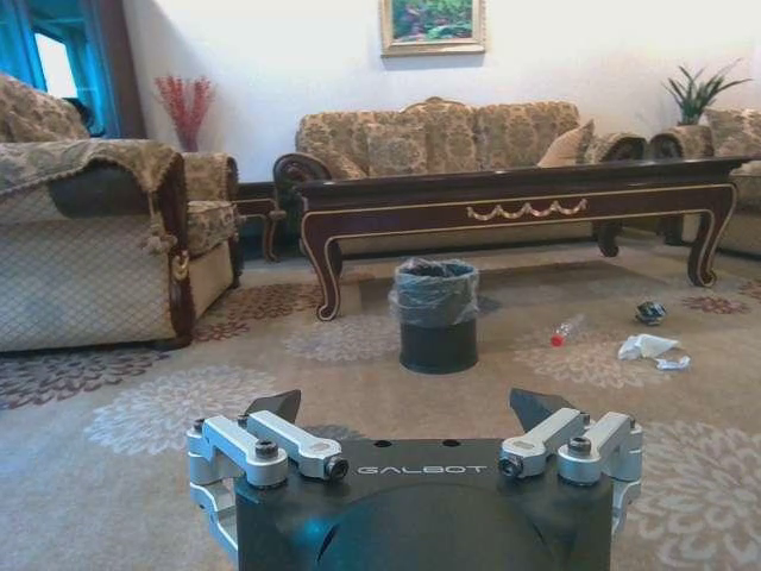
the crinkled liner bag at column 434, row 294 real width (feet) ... 0.8
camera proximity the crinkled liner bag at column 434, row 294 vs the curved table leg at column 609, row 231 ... crinkled liner bag
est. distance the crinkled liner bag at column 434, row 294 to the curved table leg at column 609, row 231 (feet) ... 5.8
